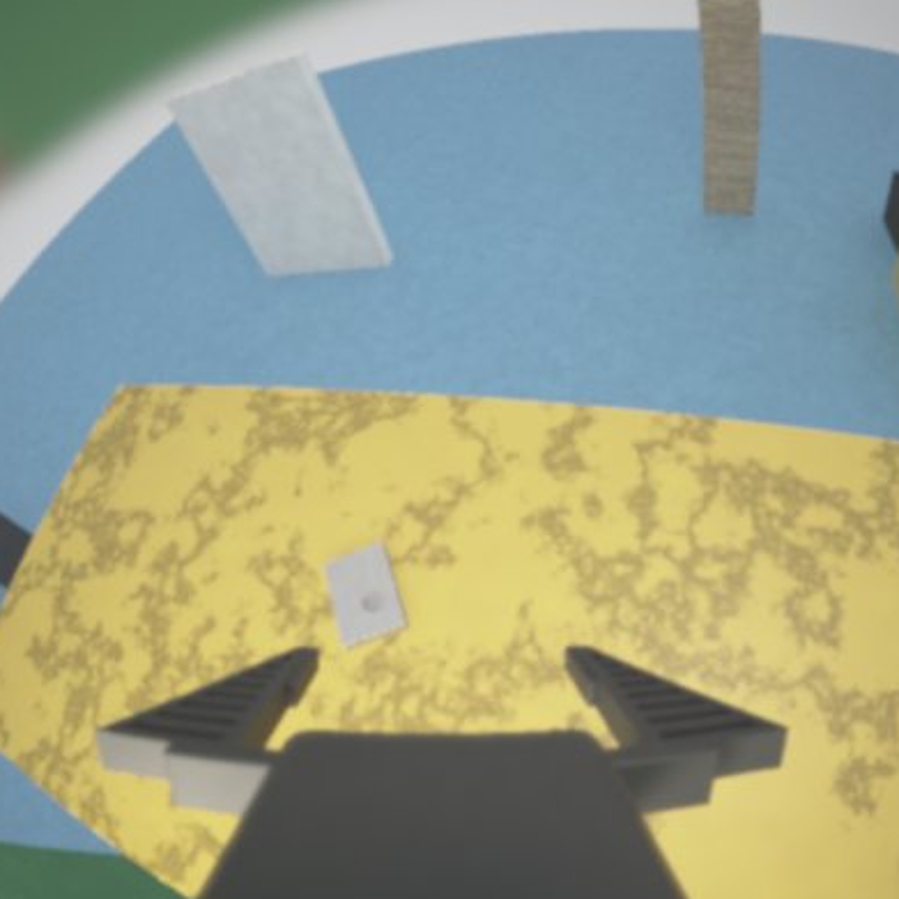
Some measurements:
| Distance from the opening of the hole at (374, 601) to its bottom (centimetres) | 0.9 |
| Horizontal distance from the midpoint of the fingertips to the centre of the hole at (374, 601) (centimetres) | 18.8 |
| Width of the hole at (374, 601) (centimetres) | 2.1 |
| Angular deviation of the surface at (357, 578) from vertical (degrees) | 90 |
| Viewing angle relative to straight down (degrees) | 38 |
